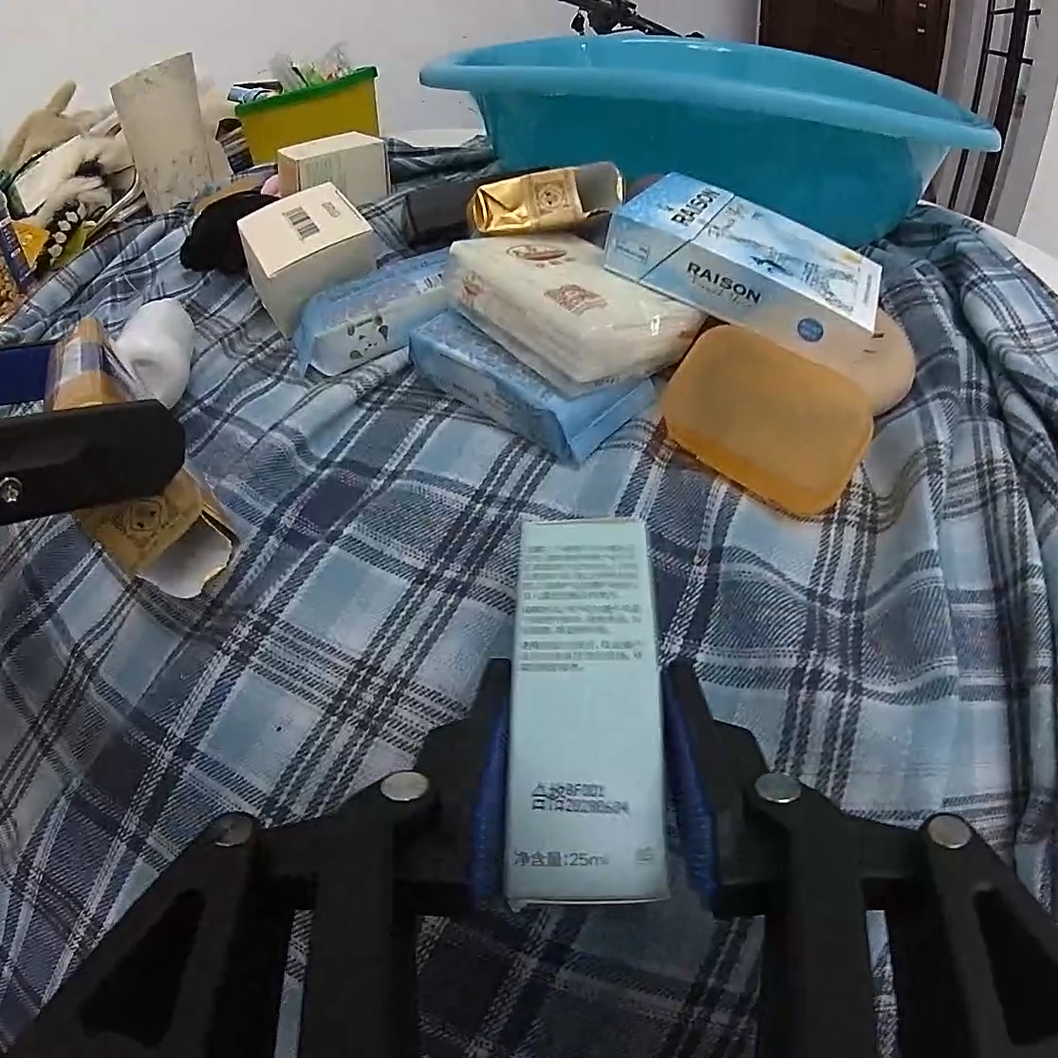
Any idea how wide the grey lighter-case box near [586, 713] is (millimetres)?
26 mm
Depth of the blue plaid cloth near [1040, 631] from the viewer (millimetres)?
113 mm
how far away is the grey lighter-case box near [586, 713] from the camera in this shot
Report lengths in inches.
3.9 in
